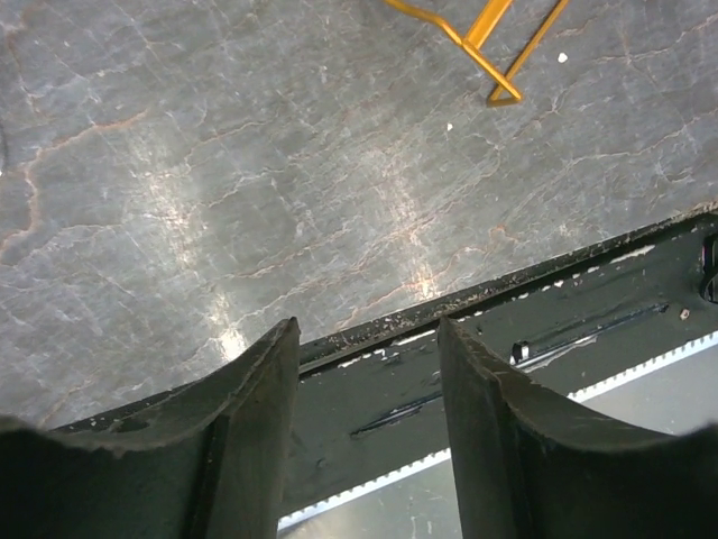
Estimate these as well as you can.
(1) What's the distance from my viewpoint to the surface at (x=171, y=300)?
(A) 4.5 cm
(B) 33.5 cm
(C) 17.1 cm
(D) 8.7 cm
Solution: (B)
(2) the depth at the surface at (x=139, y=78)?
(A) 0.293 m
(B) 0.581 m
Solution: (A)
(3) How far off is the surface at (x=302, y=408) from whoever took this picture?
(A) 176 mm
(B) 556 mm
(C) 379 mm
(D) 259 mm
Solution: (C)
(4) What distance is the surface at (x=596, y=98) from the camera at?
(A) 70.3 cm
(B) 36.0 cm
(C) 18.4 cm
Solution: (B)
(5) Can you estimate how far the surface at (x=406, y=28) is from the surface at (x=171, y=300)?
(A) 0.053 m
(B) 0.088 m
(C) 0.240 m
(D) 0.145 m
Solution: (C)
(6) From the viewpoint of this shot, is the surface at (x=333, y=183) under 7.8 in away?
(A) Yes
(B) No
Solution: (B)
